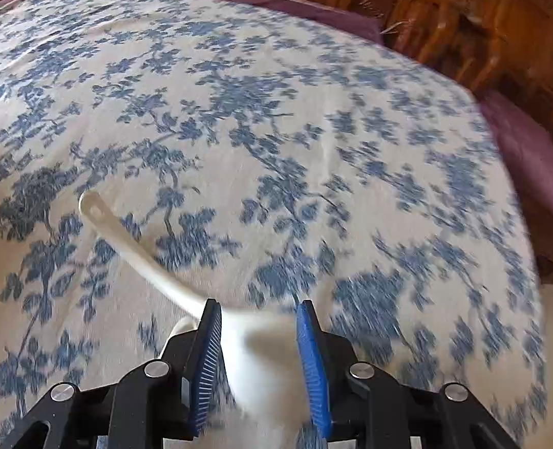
Is point <500, 266> farther from the camera than the ladle-shaped spoon seen at <134, 250>?
Answer:
Yes
Is point <144, 83> farther from the camera than point <431, 263>?
Answer:
Yes
Is point <176, 215> farther from the camera than point <265, 97>?
Answer:
No
Is point <432, 247> farther from the camera than point <372, 314>?
Answer:
Yes
In the actual world, the ladle-shaped spoon seen at <134, 250> is how far from point <144, 83>?
Answer:
Approx. 176 millimetres
